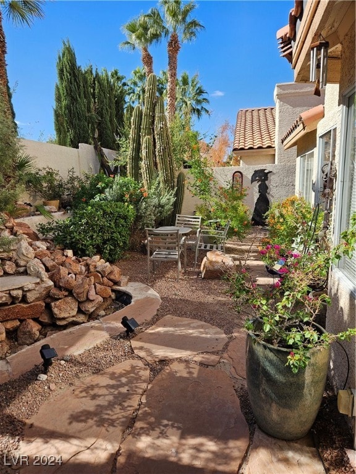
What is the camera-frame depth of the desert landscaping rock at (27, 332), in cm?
335.5
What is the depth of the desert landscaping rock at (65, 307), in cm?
359.6
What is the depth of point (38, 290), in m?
3.539
